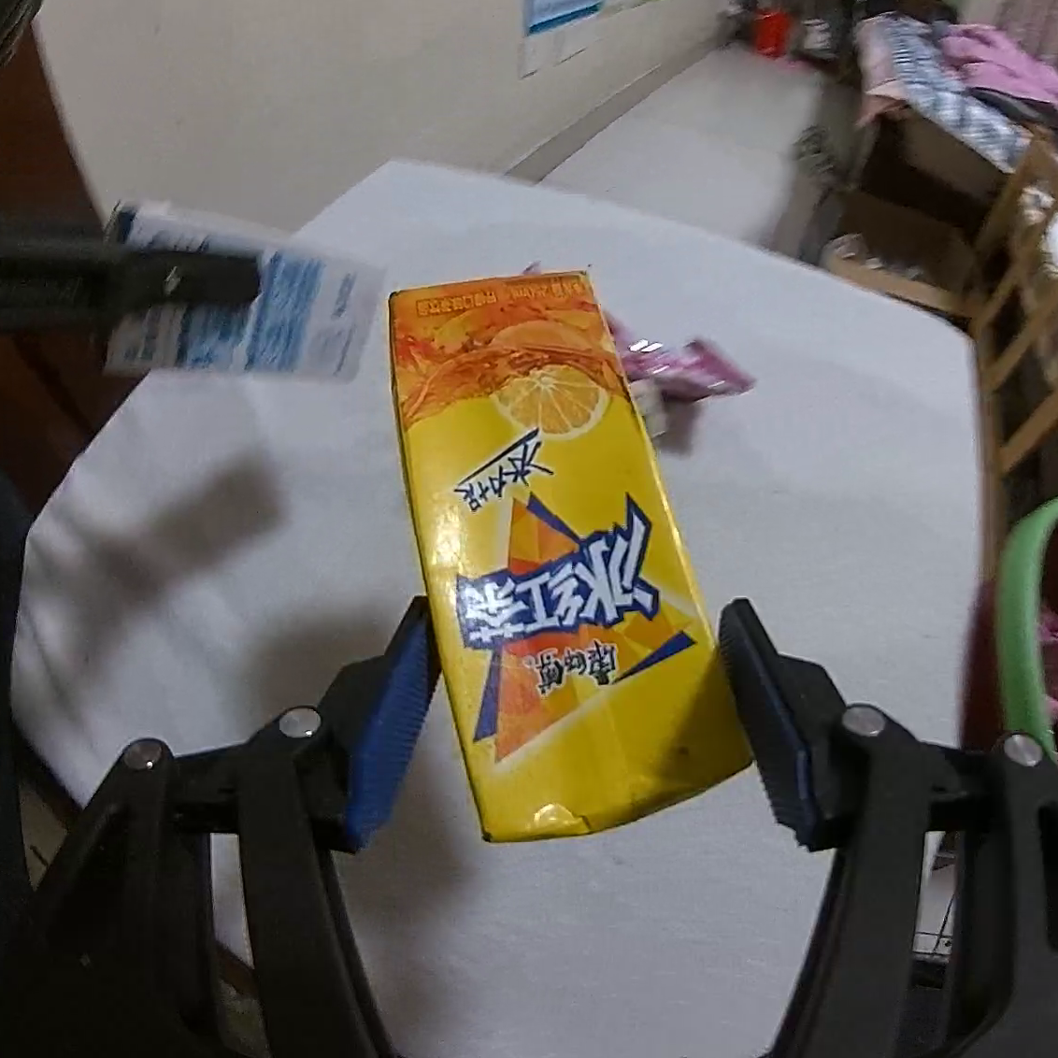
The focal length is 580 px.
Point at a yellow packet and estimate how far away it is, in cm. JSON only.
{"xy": [593, 710], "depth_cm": 10.1}
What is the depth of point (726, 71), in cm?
202.8
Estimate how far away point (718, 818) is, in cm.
20.4
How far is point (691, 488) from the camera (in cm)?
29.5
